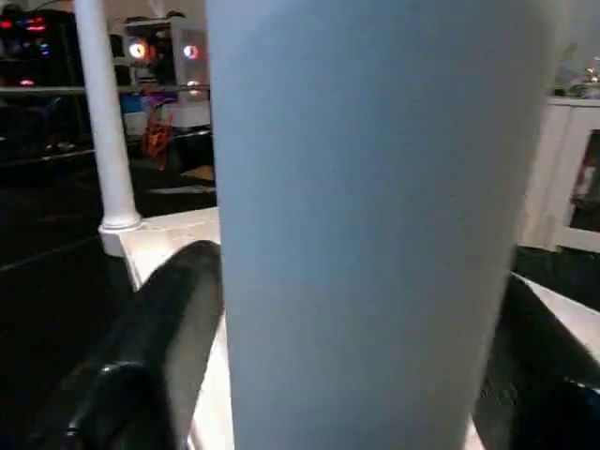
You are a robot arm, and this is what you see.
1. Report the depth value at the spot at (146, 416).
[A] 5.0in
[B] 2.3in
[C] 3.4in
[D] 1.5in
B
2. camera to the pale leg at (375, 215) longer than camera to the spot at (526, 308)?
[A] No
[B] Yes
A
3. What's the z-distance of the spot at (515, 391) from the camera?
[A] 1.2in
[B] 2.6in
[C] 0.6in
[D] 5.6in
B
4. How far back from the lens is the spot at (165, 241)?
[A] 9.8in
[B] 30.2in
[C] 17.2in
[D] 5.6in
C
